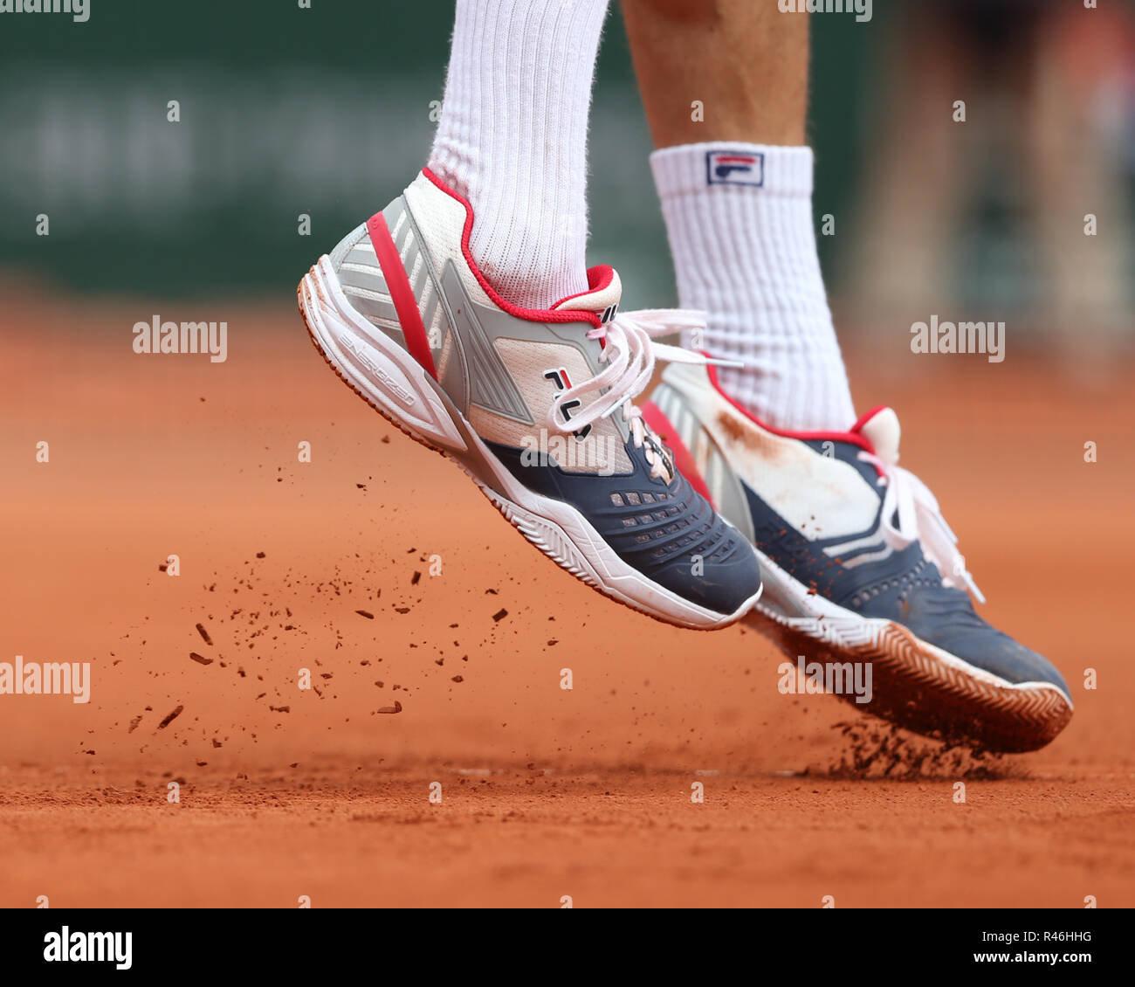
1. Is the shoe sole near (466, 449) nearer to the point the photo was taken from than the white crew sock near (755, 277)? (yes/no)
Yes.
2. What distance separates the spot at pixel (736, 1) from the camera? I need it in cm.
126.8
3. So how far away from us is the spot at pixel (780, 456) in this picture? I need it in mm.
1260
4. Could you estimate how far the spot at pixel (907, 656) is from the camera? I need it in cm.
120.6
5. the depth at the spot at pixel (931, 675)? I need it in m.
1.203
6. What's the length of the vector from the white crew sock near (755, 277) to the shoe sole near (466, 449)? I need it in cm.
26.2
